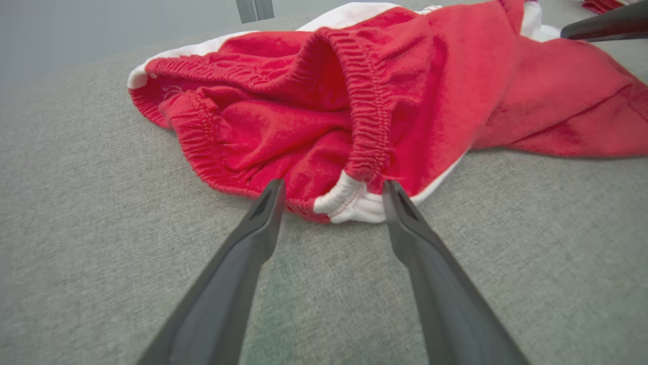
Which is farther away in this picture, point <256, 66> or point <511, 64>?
point <256, 66>

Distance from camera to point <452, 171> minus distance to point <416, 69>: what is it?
2.6 cm

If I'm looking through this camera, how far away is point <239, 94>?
13.0 cm

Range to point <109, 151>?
14.8 cm

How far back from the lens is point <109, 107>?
17.7 cm

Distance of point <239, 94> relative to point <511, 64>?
13.6 cm

